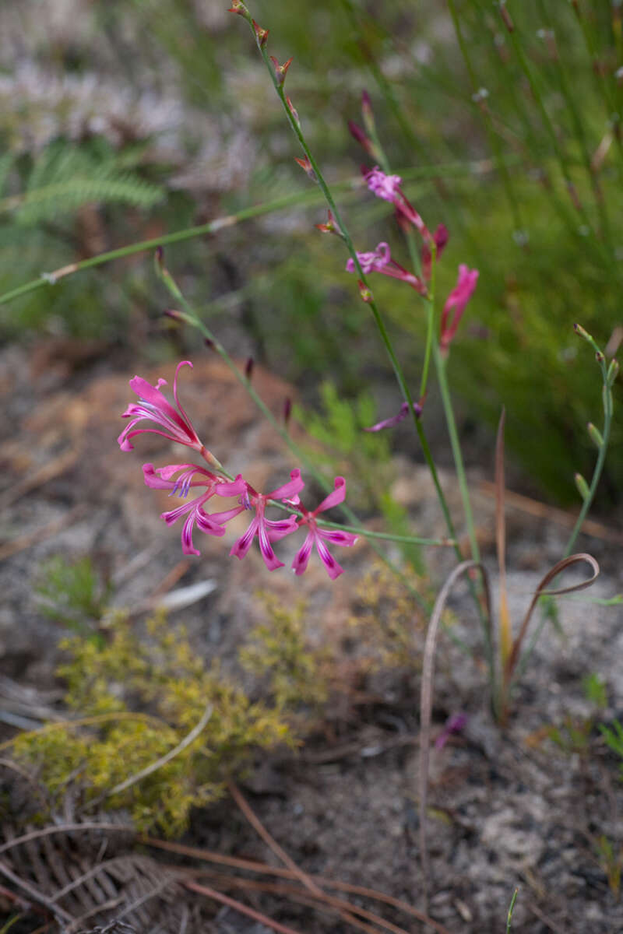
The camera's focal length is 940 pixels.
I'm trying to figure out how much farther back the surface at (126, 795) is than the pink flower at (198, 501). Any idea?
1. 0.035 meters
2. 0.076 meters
2.

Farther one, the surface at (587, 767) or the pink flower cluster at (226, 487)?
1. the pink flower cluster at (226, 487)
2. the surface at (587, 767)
2.

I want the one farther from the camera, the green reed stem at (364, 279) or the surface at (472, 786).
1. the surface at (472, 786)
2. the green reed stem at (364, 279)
1.

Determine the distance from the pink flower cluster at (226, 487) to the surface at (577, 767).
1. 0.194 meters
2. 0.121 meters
1.

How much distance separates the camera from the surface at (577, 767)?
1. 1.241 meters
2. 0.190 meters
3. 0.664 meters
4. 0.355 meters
4.

